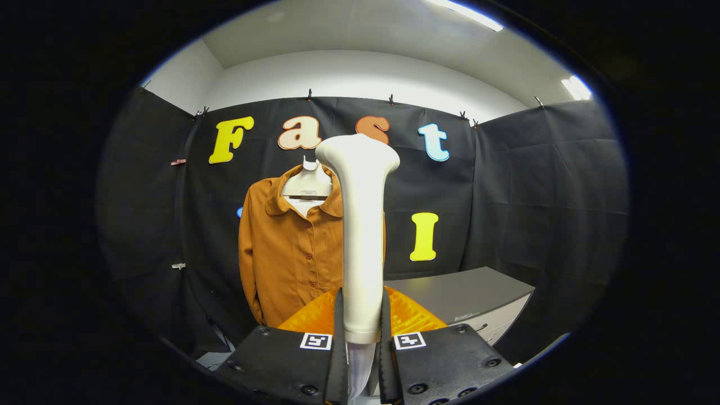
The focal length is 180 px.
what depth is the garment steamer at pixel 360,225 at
~12.4cm
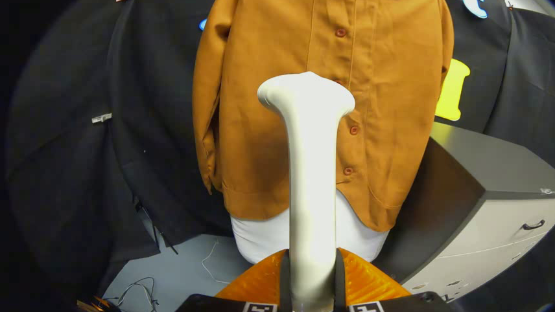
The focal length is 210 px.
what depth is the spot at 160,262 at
~115.3cm
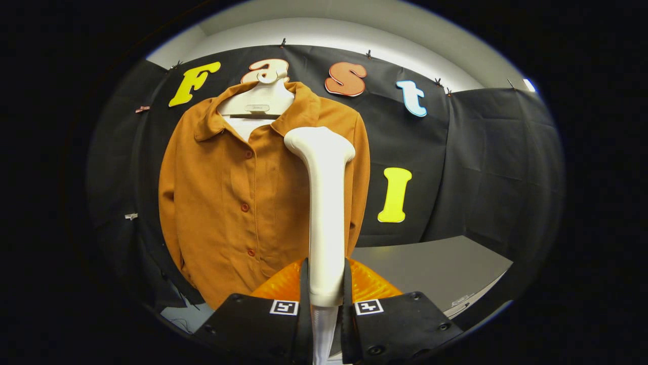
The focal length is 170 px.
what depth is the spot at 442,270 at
~29.1cm
